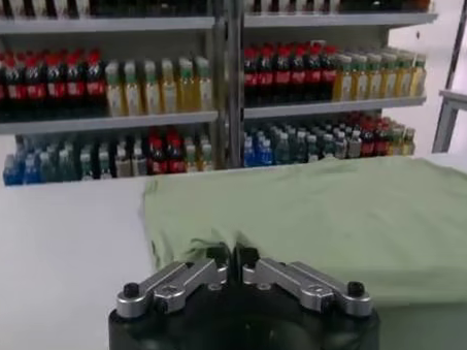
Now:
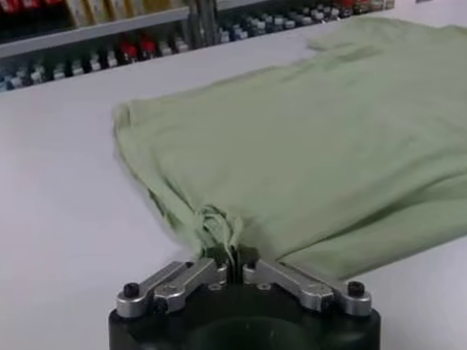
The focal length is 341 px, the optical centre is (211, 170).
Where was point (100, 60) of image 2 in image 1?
[127, 147]
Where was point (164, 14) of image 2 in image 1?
[194, 115]
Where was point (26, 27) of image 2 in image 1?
[65, 110]
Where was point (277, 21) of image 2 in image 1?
[300, 134]
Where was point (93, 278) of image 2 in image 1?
out of view
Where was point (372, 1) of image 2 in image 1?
[393, 128]
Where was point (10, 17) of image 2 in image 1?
[54, 100]
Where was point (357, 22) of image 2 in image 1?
[377, 164]
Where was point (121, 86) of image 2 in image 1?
[135, 199]
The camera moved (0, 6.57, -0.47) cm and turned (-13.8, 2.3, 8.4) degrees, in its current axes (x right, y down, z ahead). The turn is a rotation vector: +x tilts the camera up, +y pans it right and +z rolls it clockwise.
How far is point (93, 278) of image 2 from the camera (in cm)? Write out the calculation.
In image 1: out of view, so can't triangulate
Depth by eye ≈ 24.5 cm
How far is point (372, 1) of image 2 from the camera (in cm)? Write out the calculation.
In image 1: (393, 128)
Lens distortion: small
Corrected for the turn = (393, 128) rotated by (13.8, -2.3, -8.4) degrees = (373, 15)
Parallax in y = 15 − 1 = 14 px
Pixels from centre = 15 − 170 = -155 px
Depth = (focal length × move down − pixels from centre × move ahead) / parallax = (341 × 6.57 − (-155) × (-0.47)) / 14 = (2240.37 − 72.85) / 14 = 2167.52 / 14 = 154.8 cm
